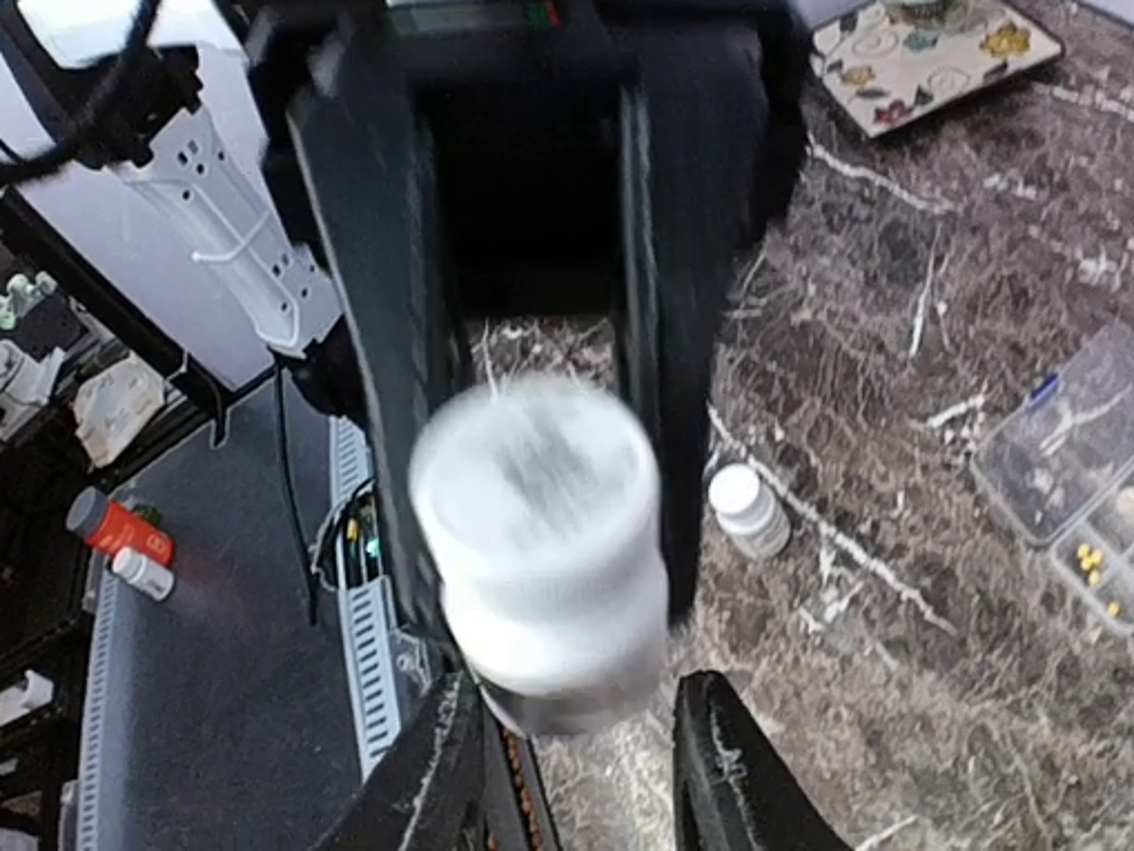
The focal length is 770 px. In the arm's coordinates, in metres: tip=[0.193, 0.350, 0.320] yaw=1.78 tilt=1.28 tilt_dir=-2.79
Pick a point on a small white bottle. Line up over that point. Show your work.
Small white bottle: pixel (747, 506)
Spot straight below the gripper: (578, 706)
Gap right in the picture ~ -0.022 m, after correcting for the viewing angle (in raw pixels, the point is right of the landing spot)
Gap up in the picture ~ 0.176 m
Picture right, in the arm's axes = (cos(yaw), sin(yaw)) = (cos(1.78), sin(1.78)) = (-0.208, 0.978)
Picture up, in the arm's axes = (-sin(yaw), cos(yaw)) = (-0.978, -0.208)
Move = gap right * picture right + gap up * picture up = -0.022 * (-0.208, 0.978) + 0.176 * (-0.978, -0.208) = (-0.168, -0.058) m
Goal = tip + move = (0.193, 0.350) + (-0.168, -0.058) = (0.025, 0.292) m
Distance to move = sqrt((-0.168)**2 + (-0.058)**2) = 0.178 m
Lined up already (within 0.02 m)? 0.178 >= 0.02, so no
